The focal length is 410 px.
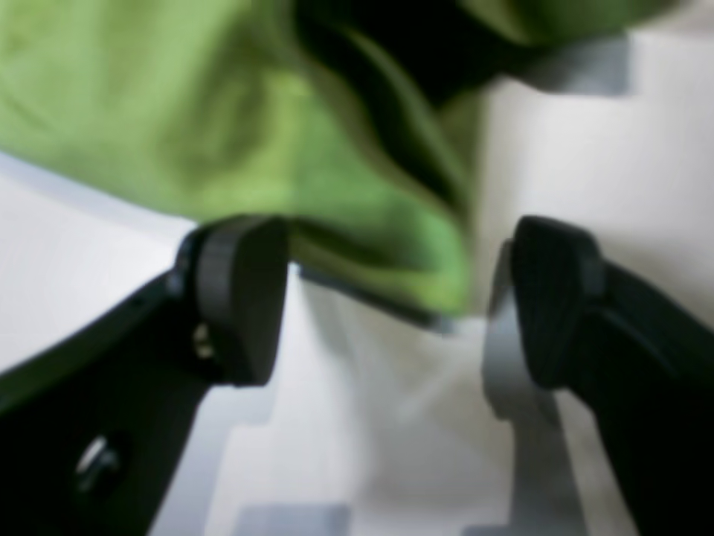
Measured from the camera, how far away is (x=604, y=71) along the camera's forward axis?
112mm

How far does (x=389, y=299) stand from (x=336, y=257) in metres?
0.021

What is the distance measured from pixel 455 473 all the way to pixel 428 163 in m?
0.093

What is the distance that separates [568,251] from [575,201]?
50 mm

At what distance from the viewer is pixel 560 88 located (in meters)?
0.115

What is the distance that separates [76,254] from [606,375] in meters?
0.164

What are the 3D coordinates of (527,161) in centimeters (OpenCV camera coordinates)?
(5.1, -3.1, 11.6)

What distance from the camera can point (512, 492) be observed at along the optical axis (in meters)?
0.117

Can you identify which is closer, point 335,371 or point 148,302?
point 148,302

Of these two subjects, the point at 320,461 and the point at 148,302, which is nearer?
the point at 148,302

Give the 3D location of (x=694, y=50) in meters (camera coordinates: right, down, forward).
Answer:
(0.096, -0.062, 0.106)

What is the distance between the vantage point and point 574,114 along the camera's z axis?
0.372 feet

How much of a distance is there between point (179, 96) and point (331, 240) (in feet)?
0.217

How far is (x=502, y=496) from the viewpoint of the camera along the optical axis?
0.386 ft

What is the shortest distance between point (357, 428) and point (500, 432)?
44 mm

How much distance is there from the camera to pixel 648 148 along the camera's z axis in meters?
0.109

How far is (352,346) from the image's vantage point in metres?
0.128

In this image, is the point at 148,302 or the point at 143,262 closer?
the point at 148,302

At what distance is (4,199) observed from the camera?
157 mm

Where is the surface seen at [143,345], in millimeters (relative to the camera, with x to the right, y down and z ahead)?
(-34, 12, 69)

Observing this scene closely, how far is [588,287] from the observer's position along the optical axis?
67 mm
